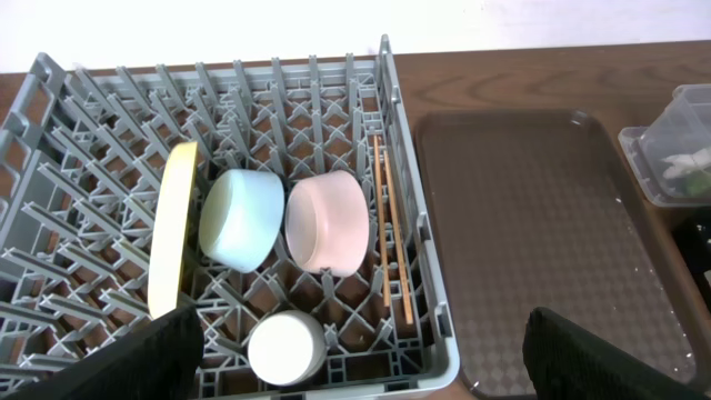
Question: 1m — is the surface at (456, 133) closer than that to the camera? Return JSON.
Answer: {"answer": true}

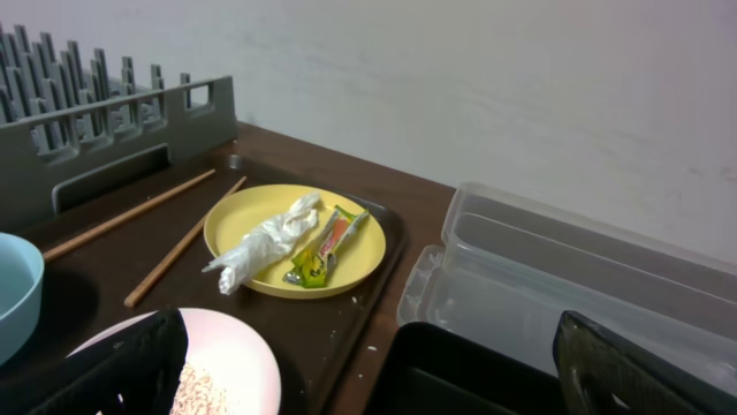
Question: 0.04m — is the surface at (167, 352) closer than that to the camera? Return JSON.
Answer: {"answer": false}

